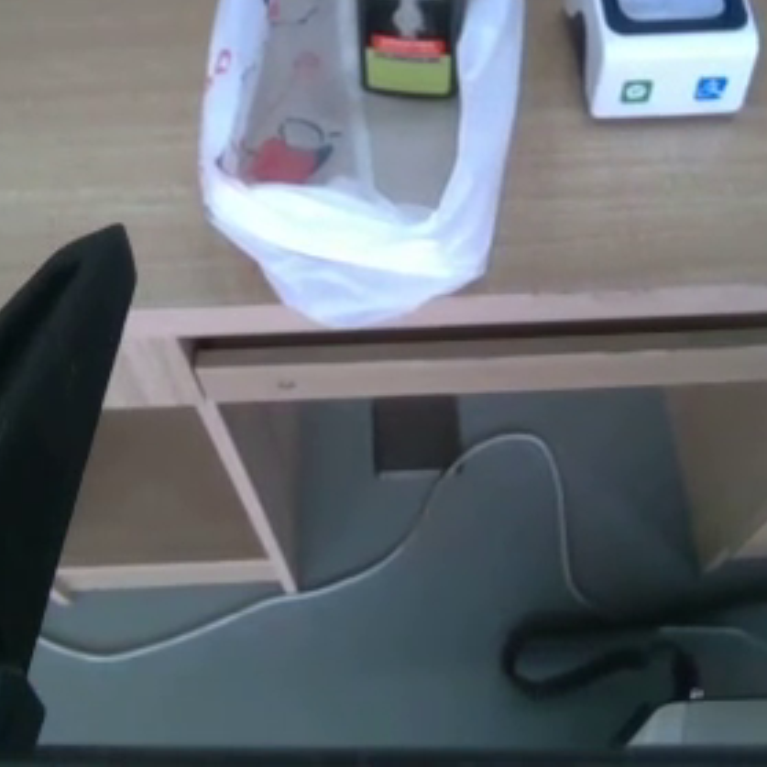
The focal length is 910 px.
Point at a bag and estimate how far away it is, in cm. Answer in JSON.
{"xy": [301, 202], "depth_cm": 42.0}
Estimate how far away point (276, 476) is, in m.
0.953
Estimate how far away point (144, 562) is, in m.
1.028
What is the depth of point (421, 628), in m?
1.081
